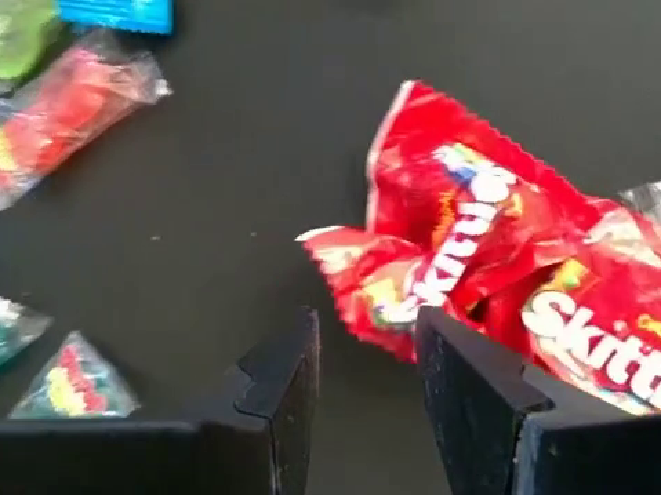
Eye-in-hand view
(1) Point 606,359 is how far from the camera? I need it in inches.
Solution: 4.7 in
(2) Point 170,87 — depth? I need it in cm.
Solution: 15.6 cm
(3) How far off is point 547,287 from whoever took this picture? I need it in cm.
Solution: 12.6 cm
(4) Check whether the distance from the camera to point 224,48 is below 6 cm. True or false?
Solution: false
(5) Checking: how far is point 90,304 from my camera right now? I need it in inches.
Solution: 6.4 in
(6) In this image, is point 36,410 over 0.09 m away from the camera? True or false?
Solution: true
